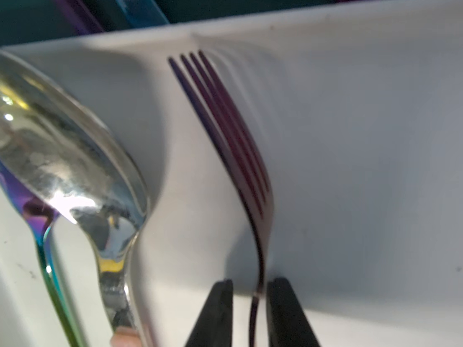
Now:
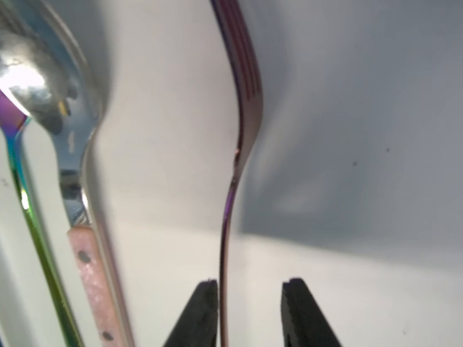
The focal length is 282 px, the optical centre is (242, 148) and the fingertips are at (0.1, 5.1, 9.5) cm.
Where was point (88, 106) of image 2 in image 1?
[136, 215]
